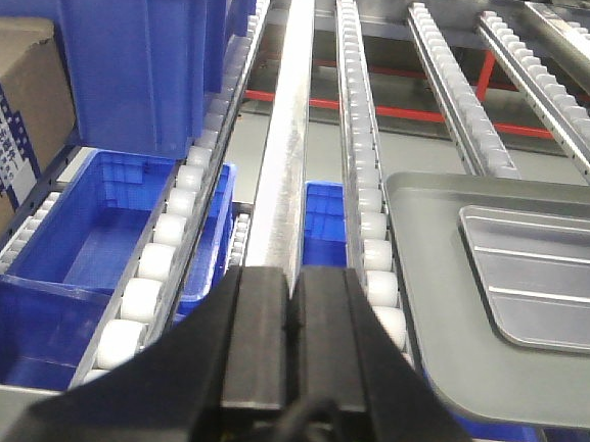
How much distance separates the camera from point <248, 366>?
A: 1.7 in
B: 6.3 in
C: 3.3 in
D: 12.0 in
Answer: C: 3.3 in
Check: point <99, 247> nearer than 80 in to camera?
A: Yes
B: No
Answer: A: Yes
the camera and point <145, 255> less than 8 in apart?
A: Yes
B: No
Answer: B: No
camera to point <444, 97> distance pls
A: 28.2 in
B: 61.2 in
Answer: A: 28.2 in
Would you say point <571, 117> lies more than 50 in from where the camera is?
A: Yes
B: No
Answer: B: No
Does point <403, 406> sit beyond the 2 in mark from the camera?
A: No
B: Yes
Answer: B: Yes
